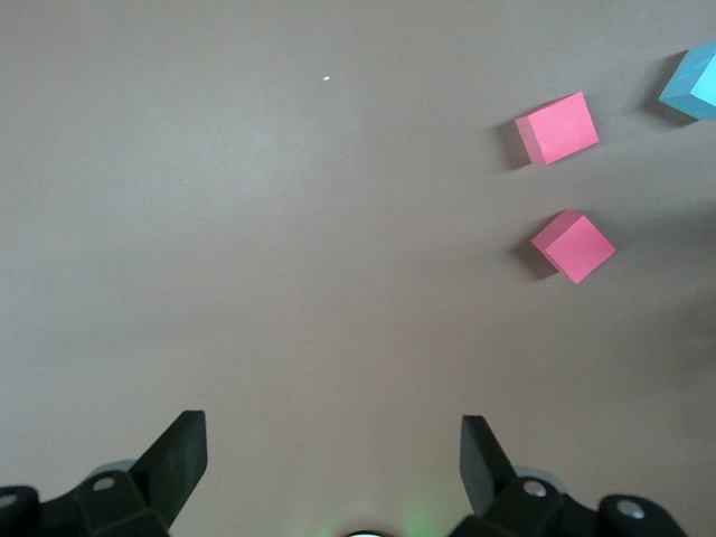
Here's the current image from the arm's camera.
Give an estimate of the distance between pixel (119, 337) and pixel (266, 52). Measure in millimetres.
466 mm
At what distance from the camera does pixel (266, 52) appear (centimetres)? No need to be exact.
54 cm
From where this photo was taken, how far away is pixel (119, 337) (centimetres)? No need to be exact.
66 cm
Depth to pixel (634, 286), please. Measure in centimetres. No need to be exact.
58 cm
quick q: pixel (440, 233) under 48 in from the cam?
Yep
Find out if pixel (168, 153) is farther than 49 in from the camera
Nope
